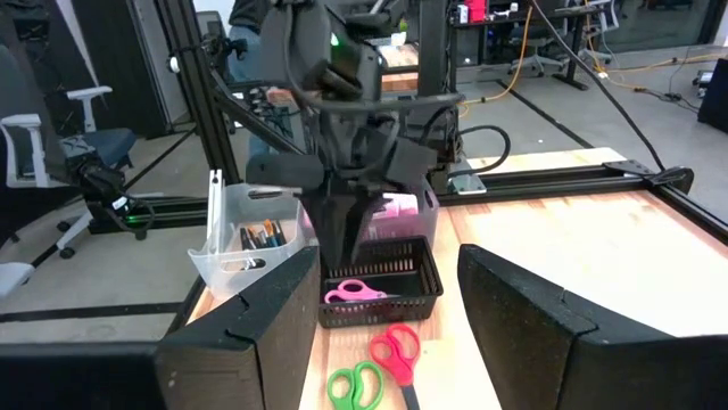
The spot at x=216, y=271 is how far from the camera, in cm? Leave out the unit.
47.4
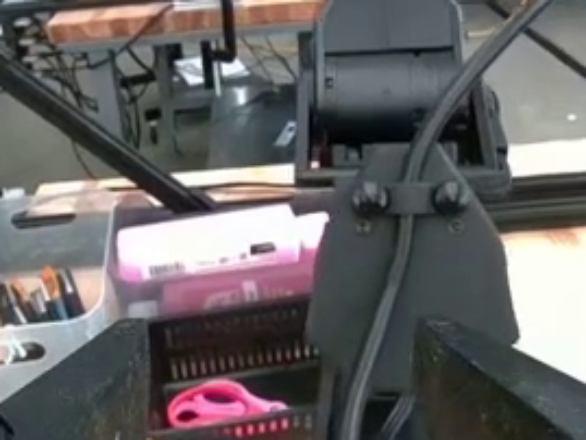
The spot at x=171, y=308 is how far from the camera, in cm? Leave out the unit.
51.0
